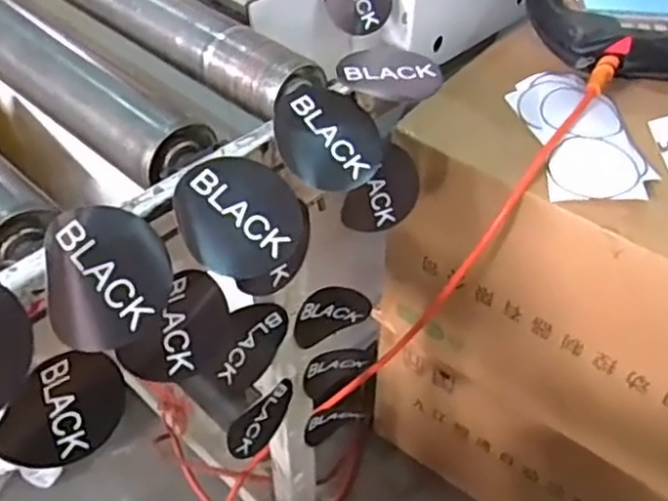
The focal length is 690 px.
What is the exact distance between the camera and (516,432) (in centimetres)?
84.6

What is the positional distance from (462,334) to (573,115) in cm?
27.0

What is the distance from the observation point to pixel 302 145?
0.45 metres

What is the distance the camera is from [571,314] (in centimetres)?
65.2

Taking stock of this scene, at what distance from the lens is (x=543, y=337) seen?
69.4 centimetres

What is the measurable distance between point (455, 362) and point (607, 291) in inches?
9.75

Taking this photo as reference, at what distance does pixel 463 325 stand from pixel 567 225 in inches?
7.98

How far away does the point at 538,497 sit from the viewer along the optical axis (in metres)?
0.90

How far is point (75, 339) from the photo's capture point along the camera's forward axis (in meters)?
0.37

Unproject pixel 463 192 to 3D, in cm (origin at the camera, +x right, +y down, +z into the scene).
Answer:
(12.7, -5.7, 66.4)

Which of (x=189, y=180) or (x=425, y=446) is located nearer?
(x=189, y=180)

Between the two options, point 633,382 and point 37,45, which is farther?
point 633,382

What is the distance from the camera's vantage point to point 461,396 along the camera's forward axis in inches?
34.53

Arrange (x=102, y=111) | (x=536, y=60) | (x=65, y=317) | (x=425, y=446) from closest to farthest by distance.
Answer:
(x=65, y=317) → (x=102, y=111) → (x=536, y=60) → (x=425, y=446)

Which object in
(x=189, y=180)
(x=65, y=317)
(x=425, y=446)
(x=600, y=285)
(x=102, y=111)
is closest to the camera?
(x=65, y=317)

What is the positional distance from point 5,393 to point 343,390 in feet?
1.47

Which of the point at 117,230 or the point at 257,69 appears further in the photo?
the point at 257,69

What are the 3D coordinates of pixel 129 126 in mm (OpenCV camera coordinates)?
(-135, -83, 463)

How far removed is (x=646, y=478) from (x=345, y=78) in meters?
0.53

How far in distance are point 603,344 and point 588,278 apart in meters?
0.07

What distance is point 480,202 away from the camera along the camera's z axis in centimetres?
65.5

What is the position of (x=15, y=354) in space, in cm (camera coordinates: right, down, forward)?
(-16.1, 5.2, 36.6)

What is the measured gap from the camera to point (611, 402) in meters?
0.68
